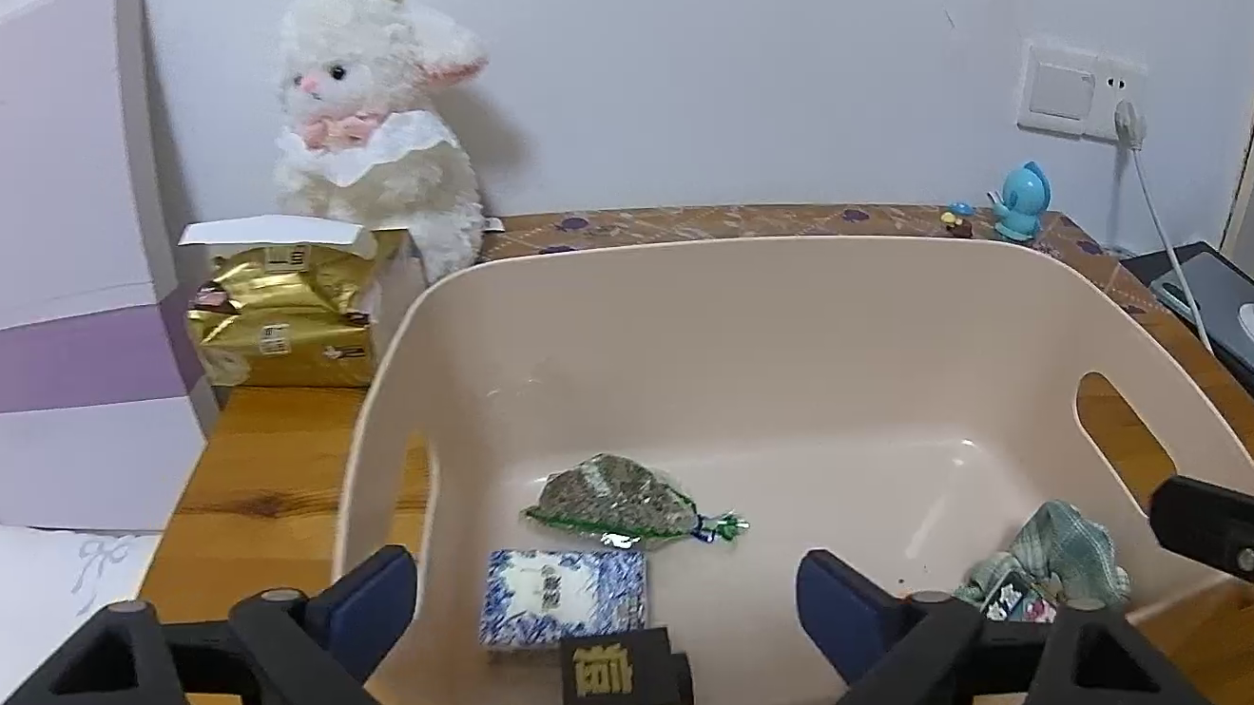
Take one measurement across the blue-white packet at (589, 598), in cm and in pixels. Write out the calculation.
Actual span ≈ 6.3 cm
Edge pixels: (484, 601), (647, 597)
Span in the image = sqrt((647 - 484)^2 + (601 - 597)^2) = 163 px
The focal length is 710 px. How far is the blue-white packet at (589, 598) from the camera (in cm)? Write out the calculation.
Depth = focal length * actual span / span in the image = 710 * 6.3 / 163 = 27.4 cm
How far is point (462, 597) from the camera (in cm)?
26.8
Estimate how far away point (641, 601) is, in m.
0.266
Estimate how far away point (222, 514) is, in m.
0.337
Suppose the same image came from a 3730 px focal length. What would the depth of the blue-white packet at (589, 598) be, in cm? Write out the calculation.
Depth = focal length * actual span / span in the image = 3730 * 6.3 / 163 = 144.2 cm
